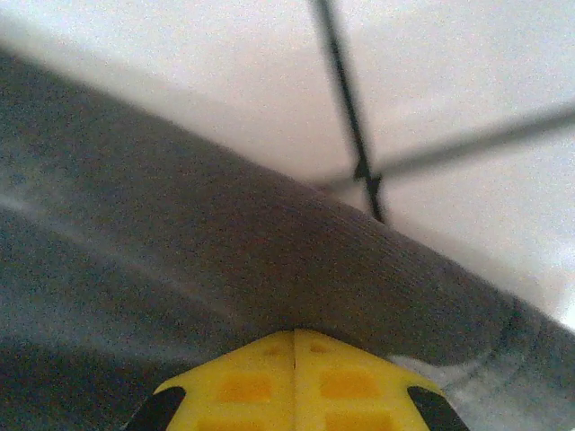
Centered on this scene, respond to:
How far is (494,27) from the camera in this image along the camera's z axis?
0.071 meters

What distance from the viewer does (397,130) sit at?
3.06 inches

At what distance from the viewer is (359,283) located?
3.37 inches

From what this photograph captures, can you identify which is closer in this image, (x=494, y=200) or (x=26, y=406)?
(x=494, y=200)

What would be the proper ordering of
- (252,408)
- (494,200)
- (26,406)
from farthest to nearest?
(26,406) → (494,200) → (252,408)

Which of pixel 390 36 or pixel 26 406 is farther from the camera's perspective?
pixel 26 406

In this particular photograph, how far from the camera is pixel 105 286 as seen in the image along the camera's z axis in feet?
0.316

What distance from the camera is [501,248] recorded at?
84 millimetres

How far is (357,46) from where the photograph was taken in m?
0.073

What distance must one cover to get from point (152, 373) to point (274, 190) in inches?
2.56

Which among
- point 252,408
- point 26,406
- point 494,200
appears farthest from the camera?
point 26,406

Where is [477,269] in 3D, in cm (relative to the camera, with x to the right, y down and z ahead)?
(4.7, 1.2, 8.7)

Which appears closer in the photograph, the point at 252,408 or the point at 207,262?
the point at 252,408

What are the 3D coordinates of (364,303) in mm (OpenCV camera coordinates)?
(19, 21, 88)

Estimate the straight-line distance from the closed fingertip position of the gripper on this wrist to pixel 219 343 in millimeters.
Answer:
21

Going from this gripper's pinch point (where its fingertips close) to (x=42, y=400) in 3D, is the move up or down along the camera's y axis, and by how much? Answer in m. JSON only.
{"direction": "down", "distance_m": 0.022}

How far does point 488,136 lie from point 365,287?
0.044 meters

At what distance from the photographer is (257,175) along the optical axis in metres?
0.082

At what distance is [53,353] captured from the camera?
0.104 meters

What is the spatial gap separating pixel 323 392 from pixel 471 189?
5.5 centimetres

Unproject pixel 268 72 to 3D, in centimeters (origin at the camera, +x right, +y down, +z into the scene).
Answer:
(-0.4, -3.1, 7.6)

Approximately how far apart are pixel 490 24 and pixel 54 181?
0.105 m

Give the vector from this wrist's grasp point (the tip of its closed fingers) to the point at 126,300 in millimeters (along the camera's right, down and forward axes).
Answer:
(-46, -12, 4)

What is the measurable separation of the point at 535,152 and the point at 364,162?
38 mm

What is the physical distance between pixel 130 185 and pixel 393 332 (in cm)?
7.5

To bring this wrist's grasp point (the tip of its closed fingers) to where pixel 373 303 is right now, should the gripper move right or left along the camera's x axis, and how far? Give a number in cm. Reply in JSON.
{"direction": "right", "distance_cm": 1.9}

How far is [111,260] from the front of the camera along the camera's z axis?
0.308 ft
